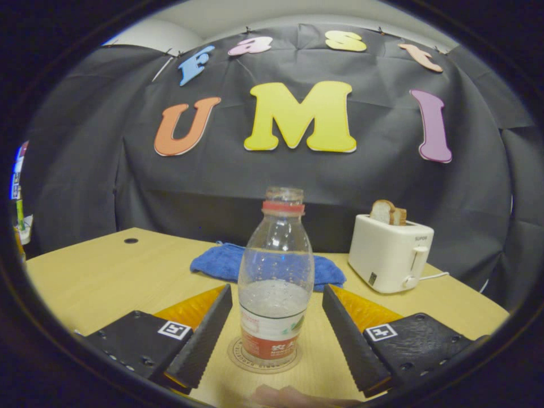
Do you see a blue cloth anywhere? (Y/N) Y
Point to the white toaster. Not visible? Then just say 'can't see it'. (390, 260)
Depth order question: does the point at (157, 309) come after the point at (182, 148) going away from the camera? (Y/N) N
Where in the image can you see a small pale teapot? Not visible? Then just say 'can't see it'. can't see it
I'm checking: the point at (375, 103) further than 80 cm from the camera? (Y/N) N
